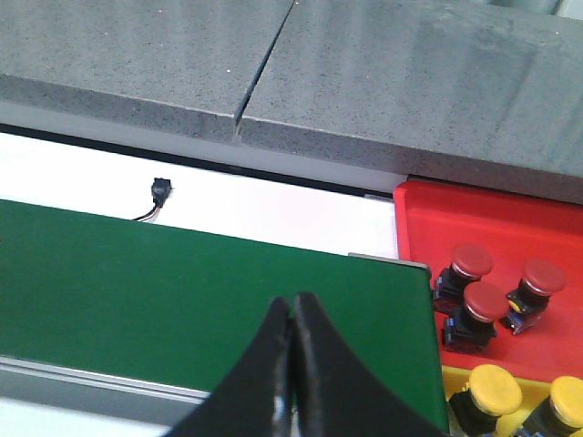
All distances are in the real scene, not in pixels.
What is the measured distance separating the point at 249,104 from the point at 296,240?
174 millimetres

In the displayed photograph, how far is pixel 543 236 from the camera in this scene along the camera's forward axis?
54.9cm

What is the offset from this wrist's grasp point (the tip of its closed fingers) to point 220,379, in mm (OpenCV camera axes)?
(-53, 88, 197)

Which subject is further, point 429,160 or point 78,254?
point 429,160

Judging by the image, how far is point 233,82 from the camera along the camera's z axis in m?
0.570

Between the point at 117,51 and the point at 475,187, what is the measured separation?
490 millimetres

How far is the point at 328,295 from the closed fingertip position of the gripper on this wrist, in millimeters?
263

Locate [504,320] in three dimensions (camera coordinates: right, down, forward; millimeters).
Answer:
(206, 109, 443)

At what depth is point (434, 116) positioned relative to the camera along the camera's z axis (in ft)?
1.828

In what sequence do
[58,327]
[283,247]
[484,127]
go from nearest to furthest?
[58,327]
[283,247]
[484,127]

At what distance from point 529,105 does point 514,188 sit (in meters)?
0.157

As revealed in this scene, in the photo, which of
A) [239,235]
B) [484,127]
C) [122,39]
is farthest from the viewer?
[122,39]

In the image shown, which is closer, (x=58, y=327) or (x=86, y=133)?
(x=58, y=327)

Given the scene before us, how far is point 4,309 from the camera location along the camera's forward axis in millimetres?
336

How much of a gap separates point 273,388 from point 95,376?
0.287 meters

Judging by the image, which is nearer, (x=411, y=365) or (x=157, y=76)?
(x=411, y=365)

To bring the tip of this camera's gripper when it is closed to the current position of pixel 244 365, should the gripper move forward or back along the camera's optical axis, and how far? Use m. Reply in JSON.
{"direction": "back", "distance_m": 0.037}

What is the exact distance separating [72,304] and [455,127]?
1.484 feet

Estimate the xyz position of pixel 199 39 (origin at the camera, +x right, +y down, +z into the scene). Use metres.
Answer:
(-0.138, -0.246, 0.651)

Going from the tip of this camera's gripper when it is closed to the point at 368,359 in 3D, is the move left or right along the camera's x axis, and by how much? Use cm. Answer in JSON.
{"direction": "right", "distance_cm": 5.5}

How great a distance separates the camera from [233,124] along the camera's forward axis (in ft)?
1.710

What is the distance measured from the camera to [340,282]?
15.18 inches

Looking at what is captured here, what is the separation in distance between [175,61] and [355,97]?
243 mm

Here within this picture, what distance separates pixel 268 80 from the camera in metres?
0.583

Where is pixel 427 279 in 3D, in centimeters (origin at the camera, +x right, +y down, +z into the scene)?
(11.8, 6.2, 39.8)

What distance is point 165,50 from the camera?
61.3cm

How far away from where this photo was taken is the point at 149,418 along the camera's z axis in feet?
1.129
